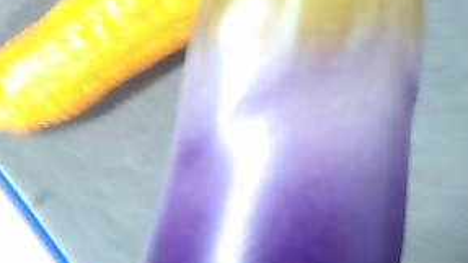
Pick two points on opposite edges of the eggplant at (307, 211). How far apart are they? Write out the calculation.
Physical size ≈ 3.2 cm
Edge pixels: (162, 204), (403, 217)
Apparent size = √((403 − 162)² + (217 − 204)²) = 241 px
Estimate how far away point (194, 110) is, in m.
0.099
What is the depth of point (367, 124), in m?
0.094
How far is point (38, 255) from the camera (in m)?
0.338
